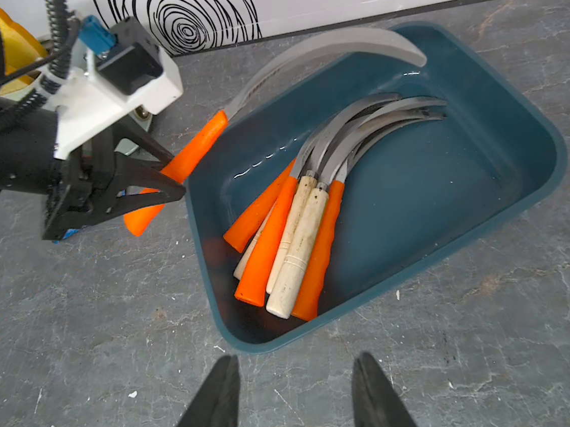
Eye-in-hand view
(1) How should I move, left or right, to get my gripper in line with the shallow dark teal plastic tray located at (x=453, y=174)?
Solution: right
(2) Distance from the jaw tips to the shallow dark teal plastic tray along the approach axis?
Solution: 27.6 cm
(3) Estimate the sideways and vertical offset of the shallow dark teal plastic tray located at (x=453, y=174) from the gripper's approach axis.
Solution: right 17.2 cm; down 7.5 cm
